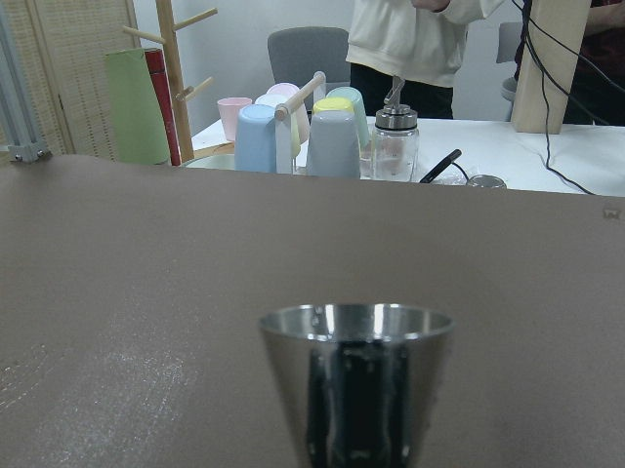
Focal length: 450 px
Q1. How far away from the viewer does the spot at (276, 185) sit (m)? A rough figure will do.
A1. 0.52 m.

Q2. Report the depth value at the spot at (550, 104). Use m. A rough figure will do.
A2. It's 0.99 m away.

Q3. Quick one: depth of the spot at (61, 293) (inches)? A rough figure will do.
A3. 14 in, roughly.

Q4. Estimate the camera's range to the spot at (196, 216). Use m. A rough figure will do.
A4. Around 0.46 m.

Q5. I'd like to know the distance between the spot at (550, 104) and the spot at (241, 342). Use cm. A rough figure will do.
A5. Roughly 96 cm.

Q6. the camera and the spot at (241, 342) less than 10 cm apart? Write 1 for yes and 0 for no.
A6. 0

